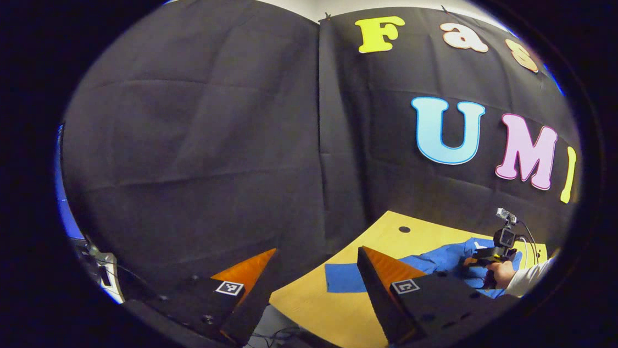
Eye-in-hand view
By my estimate, pixel <299, 237> is 901 millimetres from the camera.
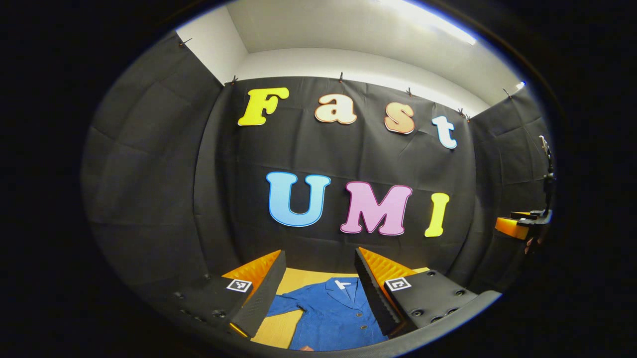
By my estimate, pixel <346, 205> is 774 millimetres from the camera.
